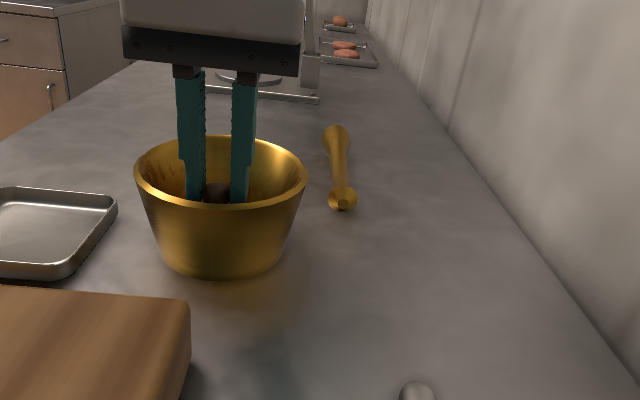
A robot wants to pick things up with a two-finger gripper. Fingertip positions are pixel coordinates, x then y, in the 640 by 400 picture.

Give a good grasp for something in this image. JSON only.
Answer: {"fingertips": [[309, 205], [372, 207]]}

